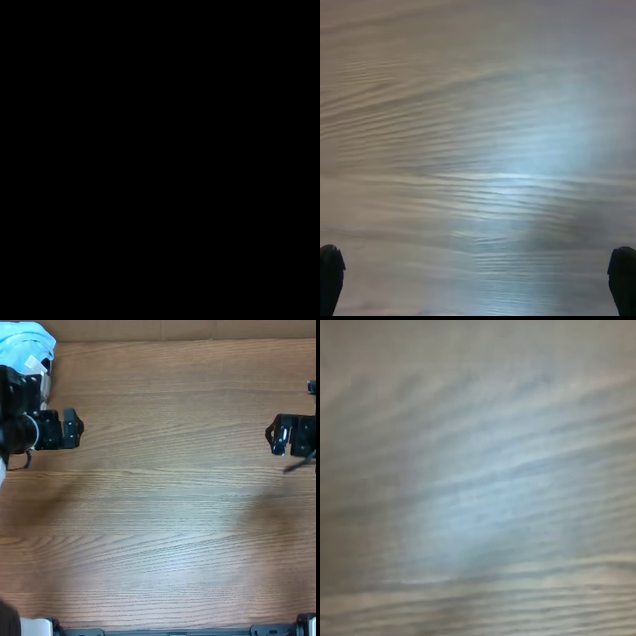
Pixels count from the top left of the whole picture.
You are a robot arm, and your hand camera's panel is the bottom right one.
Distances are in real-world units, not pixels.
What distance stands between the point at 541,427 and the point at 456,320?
8.5 centimetres

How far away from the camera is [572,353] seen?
315mm

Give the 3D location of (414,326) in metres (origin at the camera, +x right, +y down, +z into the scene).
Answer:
(-0.038, -0.093, 0.303)

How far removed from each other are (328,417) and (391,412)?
3.5 centimetres

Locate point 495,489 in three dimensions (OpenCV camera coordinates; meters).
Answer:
(0.012, 0.007, 0.300)

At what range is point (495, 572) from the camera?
29.5cm

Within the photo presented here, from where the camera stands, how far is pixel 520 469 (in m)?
0.303

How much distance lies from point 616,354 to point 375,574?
208 mm

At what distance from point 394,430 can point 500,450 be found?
64 mm

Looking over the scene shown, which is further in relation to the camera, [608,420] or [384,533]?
[608,420]

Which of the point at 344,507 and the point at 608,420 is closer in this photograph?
the point at 344,507

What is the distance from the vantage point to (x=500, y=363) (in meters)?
0.307

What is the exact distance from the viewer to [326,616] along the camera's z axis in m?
0.281

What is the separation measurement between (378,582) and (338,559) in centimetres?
2.5

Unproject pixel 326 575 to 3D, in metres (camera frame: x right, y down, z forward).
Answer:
(-0.083, 0.054, 0.283)

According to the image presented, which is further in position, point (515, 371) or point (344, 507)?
point (515, 371)

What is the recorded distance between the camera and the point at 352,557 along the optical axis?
28.6 cm

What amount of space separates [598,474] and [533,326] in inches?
4.18

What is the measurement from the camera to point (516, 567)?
0.973 ft

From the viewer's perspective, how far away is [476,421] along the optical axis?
0.992ft

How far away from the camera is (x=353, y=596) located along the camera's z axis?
0.284 m
